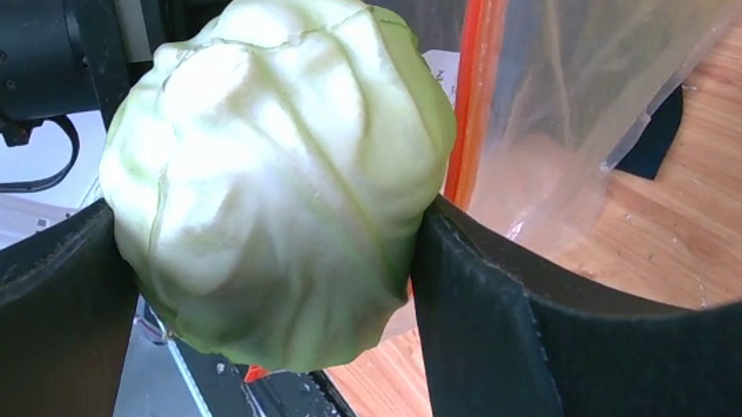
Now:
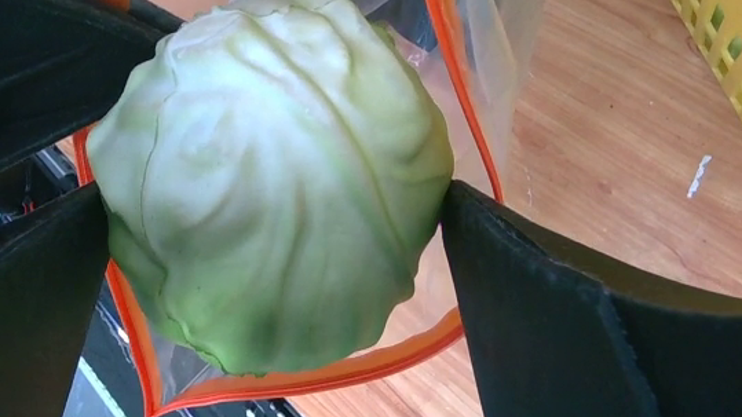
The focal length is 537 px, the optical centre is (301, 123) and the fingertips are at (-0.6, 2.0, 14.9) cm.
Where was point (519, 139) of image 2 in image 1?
[687, 246]
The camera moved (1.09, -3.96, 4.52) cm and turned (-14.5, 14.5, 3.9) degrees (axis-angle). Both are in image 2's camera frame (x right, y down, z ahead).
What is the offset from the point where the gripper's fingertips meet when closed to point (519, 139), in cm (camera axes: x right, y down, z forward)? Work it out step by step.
In image 1: (687, 246)
Lens distortion: small
With the camera's turn undone = (687, 246) rotated by (14.5, -14.5, -3.9) degrees = (506, 82)
Disparity in y = 82 - 139 = -57 px
Pixels from centre = 82 - 123 = -41 px
Depth = (focal length * move down - pixels from centre * move ahead) / disparity = (537 * (-3.96) - (-41) * 4.52) / (-57) = (-2126.52 - (-185.32)) / (-57) = -1941.2 / (-57) = 34.1 cm
Right of the camera = (x - centre x) * depth / focal length = (519 - 301) * 34.1 / 537 = 13.8 cm
Down from the camera = (y - centre y) * depth / focal length = (139 - 123) * 34.1 / 537 = 1.0 cm
From the fingertips = (right, down, depth) - fingertips = (13.8, 1.0, 34.1) - (-0.6, 2.0, 14.9) = (14.4, -1.0, 19.2) cm
Between the fingers? no
